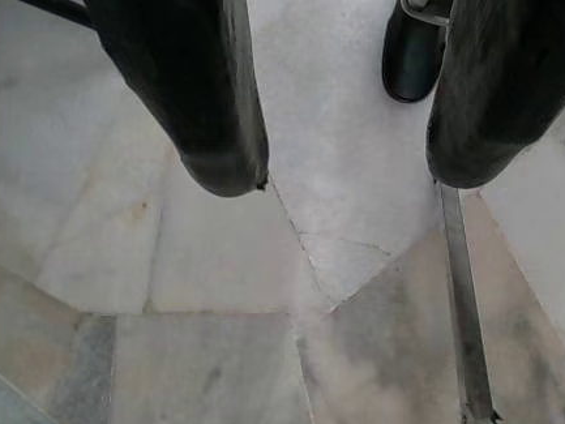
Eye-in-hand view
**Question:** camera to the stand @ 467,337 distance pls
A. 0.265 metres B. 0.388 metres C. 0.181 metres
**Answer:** B. 0.388 metres

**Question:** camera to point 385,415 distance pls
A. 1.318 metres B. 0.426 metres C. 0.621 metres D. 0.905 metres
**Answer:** C. 0.621 metres

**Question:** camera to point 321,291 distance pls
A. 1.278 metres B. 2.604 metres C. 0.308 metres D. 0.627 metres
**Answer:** D. 0.627 metres

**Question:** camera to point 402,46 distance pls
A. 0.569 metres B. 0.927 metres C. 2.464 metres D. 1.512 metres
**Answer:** A. 0.569 metres

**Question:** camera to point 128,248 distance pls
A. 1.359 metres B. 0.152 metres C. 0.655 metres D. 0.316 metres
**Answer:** C. 0.655 metres

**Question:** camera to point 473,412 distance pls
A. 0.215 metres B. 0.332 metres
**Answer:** B. 0.332 metres

